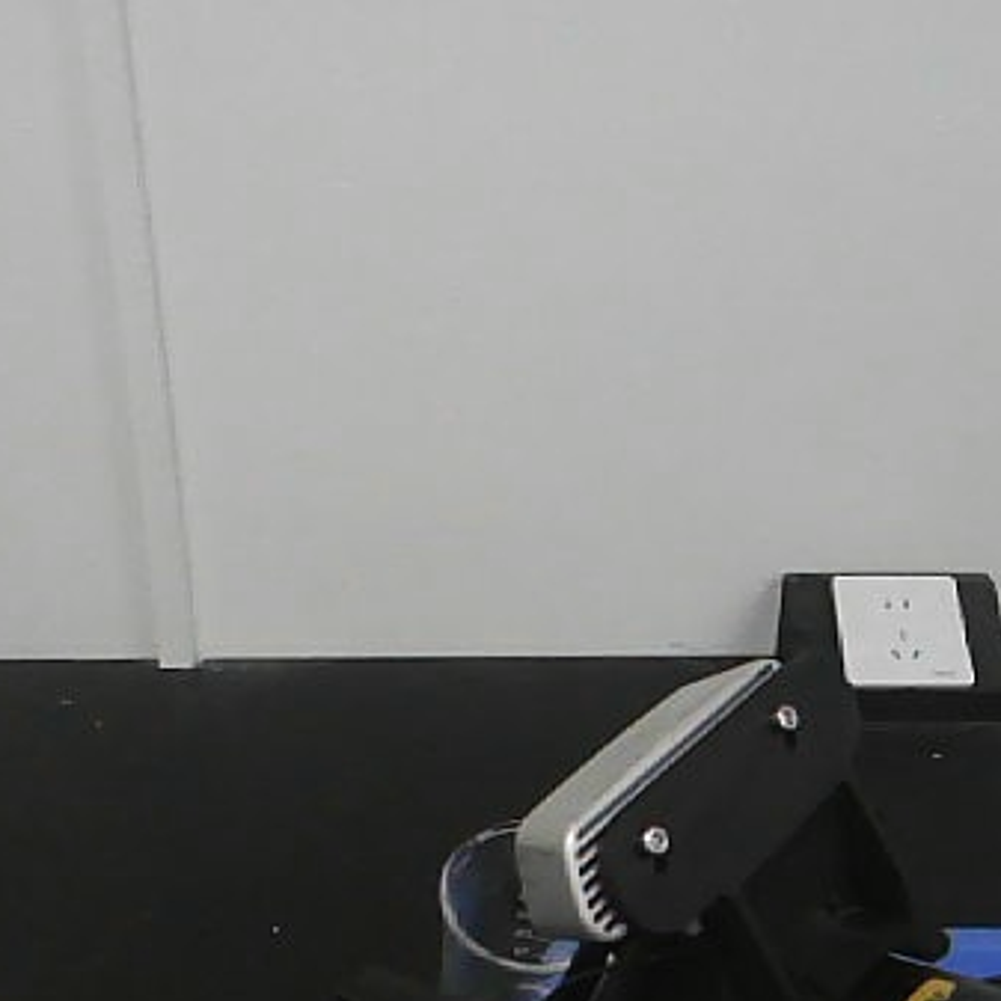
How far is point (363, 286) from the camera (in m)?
0.954
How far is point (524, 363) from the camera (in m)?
0.979
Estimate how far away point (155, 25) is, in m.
0.884
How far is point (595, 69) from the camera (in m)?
0.899
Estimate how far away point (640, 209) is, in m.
0.935
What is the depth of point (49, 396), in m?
0.986
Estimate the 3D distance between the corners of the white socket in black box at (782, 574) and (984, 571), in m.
0.143
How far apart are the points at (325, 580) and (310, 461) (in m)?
0.091
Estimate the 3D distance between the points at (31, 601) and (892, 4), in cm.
70.4
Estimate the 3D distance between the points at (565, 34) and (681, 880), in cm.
71.8
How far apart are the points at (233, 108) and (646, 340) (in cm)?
30.0
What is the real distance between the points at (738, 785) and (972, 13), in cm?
74.5
